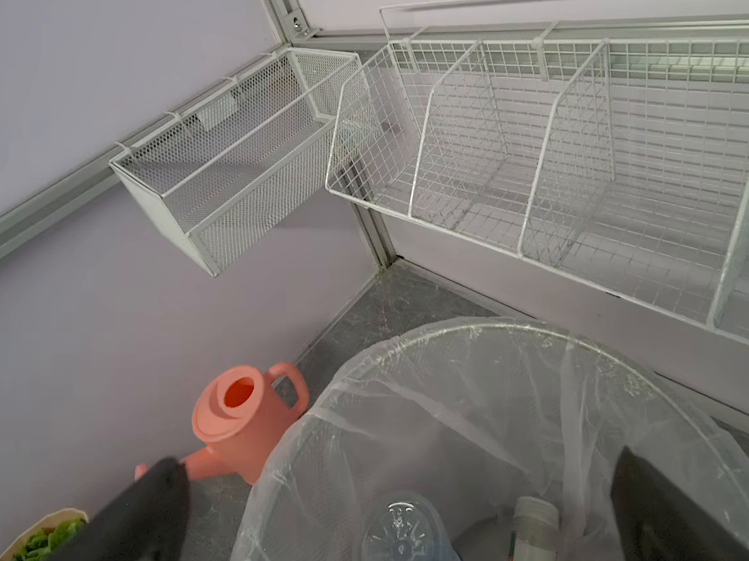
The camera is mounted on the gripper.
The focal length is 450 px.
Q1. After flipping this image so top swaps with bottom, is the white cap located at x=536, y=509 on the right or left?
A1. right

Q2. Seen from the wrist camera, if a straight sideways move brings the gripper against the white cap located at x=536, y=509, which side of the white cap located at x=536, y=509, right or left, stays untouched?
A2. right

